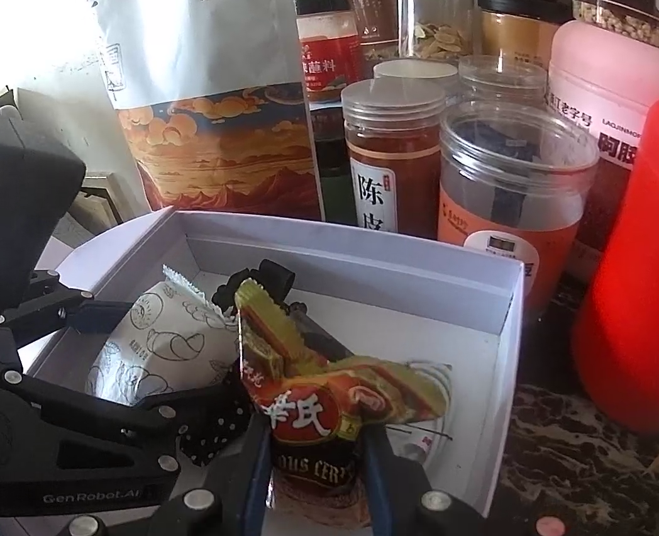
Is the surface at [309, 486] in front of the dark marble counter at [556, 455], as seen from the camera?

yes

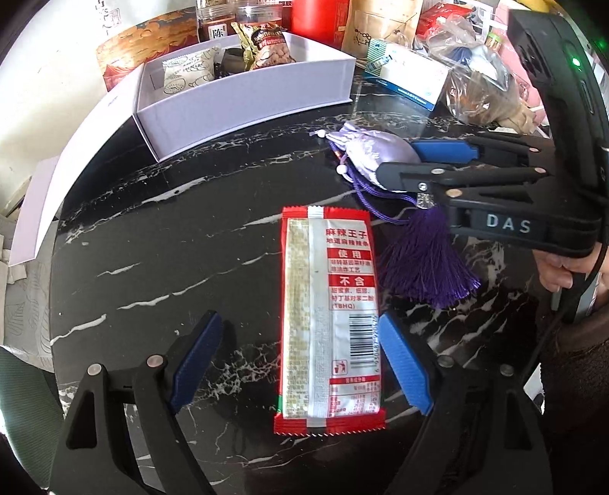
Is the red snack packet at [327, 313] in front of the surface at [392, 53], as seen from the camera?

yes

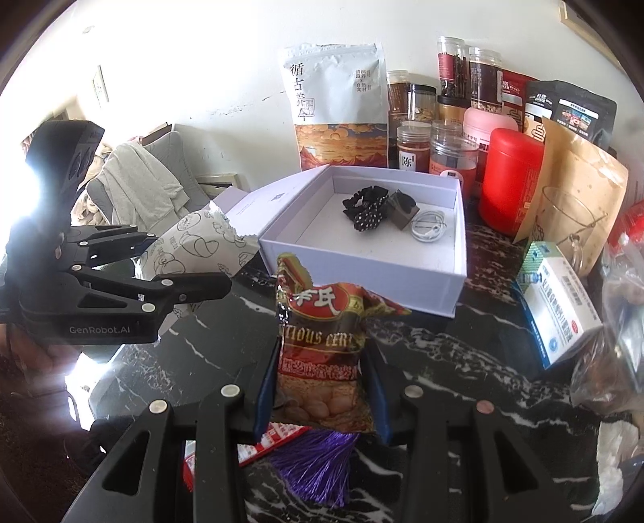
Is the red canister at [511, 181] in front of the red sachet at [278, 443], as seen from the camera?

no

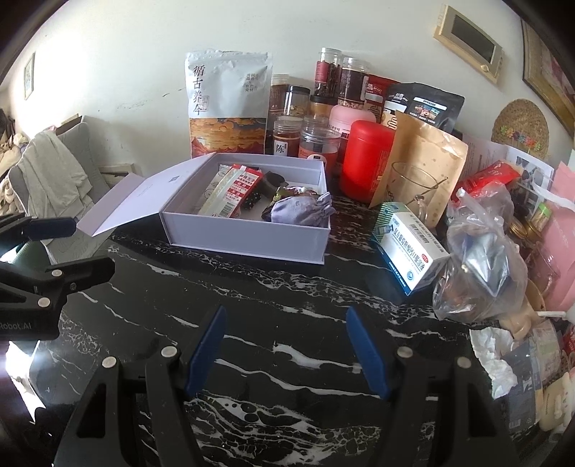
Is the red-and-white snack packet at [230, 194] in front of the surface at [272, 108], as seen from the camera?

yes

